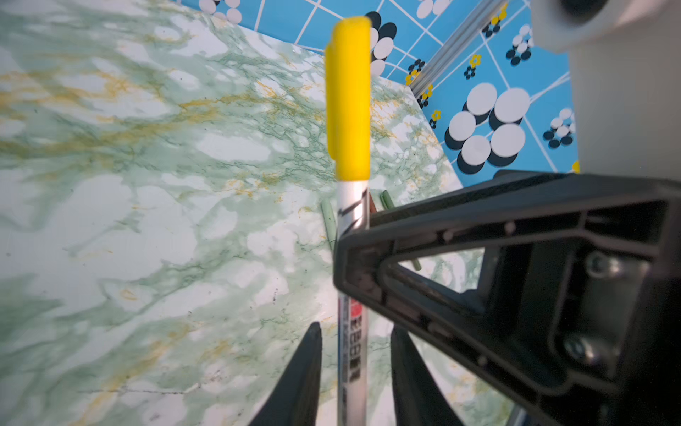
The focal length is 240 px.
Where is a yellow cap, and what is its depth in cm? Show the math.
Position in the image: (348, 74)
Edges: (327, 98), (369, 98)
Size in the image = 369 − 327 = 42 px
True size ≈ 1.2 cm
Distance from the camera = focal length × true size / size in the image = 240 × 1.2 / 42 = 6.9 cm
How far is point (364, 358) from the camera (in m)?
0.079
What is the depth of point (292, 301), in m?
0.257
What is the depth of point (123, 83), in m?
0.258
